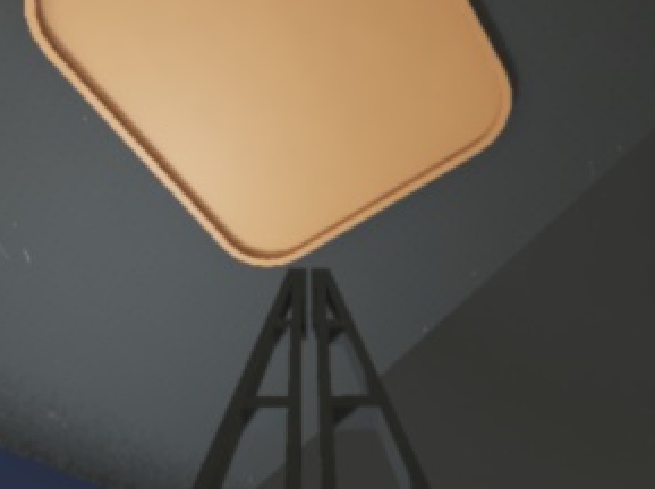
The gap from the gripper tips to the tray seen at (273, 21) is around 11 inches.
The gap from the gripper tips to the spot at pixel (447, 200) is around 13 inches.
